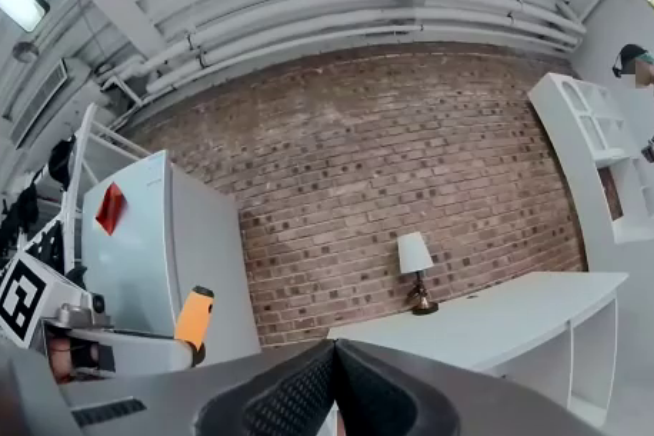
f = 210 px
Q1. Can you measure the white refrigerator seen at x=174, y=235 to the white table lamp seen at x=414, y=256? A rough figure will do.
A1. Best guess: 977mm.

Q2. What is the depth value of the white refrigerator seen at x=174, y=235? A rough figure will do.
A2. Maybe 620mm.

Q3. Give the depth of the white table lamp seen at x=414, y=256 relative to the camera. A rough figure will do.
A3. Looks like 966mm.

